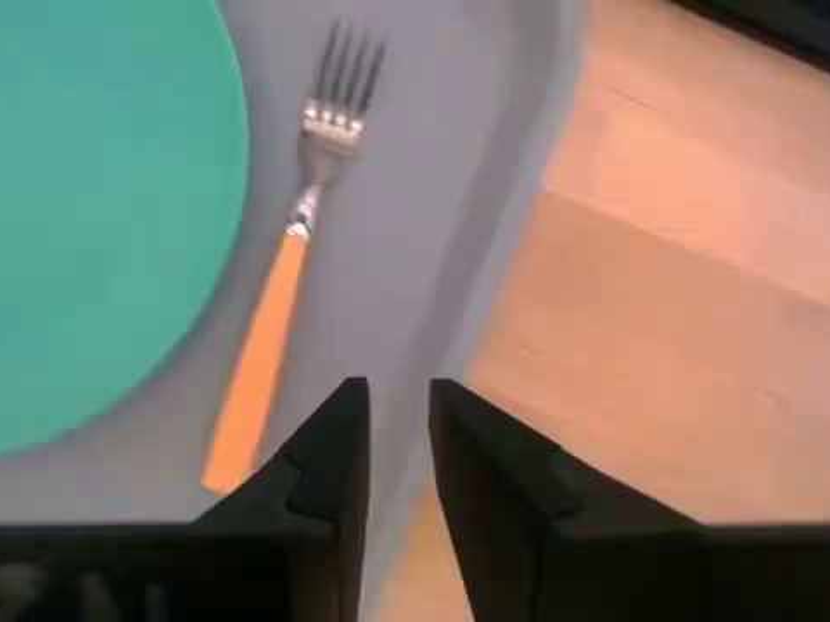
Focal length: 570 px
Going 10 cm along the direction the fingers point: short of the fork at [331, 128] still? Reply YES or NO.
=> YES.
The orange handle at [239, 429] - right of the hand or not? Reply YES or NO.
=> NO.
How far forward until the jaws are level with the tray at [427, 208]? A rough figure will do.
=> Estimated 15 cm.
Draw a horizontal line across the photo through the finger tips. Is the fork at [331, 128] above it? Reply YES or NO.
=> YES.
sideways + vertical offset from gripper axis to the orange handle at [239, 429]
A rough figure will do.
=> It's 6 cm left and 7 cm down.
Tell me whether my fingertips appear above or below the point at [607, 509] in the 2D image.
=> The fingertips appear above the point at [607, 509] in the 2D image.
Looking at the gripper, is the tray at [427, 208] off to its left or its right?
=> Right, judging by the image.
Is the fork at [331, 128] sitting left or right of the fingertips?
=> Going by the photo, left.
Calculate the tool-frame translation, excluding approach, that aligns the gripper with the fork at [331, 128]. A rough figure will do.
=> Move 2 cm left and 4 cm up.
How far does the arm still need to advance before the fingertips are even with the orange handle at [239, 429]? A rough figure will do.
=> 11 cm ahead.
